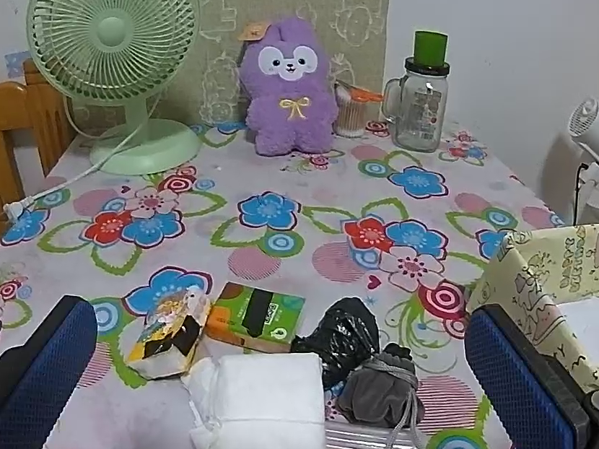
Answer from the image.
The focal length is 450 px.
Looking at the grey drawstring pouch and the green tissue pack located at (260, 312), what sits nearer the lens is the grey drawstring pouch.
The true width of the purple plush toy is 13.7 centimetres.
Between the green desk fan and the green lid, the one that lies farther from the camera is the green lid.
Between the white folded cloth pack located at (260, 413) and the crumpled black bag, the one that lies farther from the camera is the crumpled black bag.
